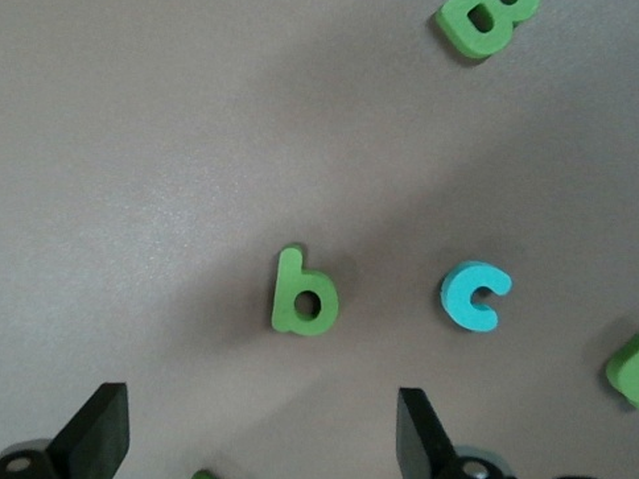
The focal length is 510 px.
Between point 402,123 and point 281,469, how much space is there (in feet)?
0.480

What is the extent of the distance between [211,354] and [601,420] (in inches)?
6.16

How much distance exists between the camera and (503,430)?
0.209 meters

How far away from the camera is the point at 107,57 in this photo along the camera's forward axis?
185mm

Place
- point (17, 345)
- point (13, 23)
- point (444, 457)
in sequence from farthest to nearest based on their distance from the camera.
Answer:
point (17, 345) > point (13, 23) > point (444, 457)

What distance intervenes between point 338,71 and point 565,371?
14.5 centimetres

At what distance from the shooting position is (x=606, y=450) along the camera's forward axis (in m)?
0.211

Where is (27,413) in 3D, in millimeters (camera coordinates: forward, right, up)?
(207, -121, -72)

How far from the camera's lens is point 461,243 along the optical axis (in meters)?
0.197

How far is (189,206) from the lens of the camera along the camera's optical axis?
0.194 metres

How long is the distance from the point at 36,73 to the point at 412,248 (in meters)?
0.158

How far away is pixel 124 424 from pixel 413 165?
13.1 centimetres

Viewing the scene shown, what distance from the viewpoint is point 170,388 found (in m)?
0.206

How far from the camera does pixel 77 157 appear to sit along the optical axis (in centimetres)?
19.1

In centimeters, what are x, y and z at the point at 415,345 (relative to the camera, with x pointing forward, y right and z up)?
(20.3, 3.7, -4.1)

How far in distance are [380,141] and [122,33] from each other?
0.342 feet

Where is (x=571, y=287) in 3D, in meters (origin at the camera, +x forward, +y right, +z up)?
(0.200, 0.096, -0.018)

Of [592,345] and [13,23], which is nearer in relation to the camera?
[13,23]

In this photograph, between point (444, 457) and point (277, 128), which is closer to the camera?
point (444, 457)

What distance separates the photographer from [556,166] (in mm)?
193

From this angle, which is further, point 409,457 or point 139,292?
point 139,292

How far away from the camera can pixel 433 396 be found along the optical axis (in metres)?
0.207

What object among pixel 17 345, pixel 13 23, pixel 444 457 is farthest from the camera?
pixel 17 345
